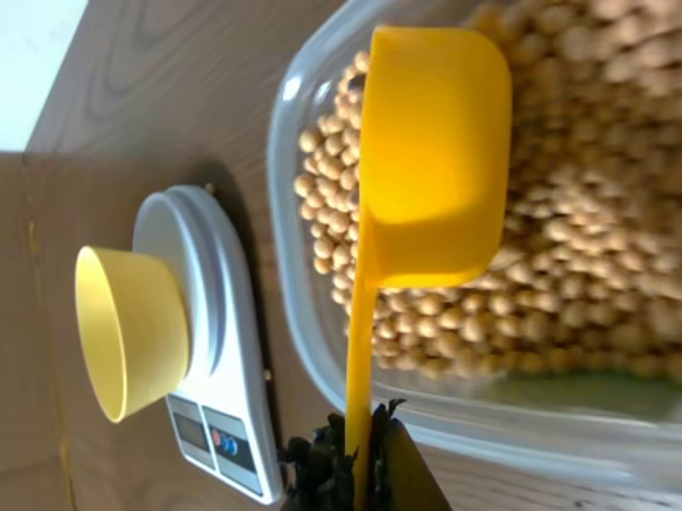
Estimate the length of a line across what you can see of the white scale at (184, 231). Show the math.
True span ≈ 22.0 cm
Edge pixels: (175, 187), (240, 491)
Span in pixels = √((240 - 175)² + (491 - 187)²) = 311 px
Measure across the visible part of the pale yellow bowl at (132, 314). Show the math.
True span ≈ 9.9 cm
Edge pixels: (118, 252), (148, 404)
Span in pixels = √((148 - 118)² + (404 - 252)²) = 155 px
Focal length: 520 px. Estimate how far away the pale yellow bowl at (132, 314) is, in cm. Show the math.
Depth = focal length · true span / span in pixels = 520 · 9.9 / 155 = 33.2 cm
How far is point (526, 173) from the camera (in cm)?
13.3
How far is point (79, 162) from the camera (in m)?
0.659
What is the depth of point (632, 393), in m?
0.111
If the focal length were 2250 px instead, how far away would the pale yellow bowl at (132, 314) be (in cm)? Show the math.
Depth = focal length · true span / span in pixels = 2250 · 9.9 / 155 = 143.7 cm
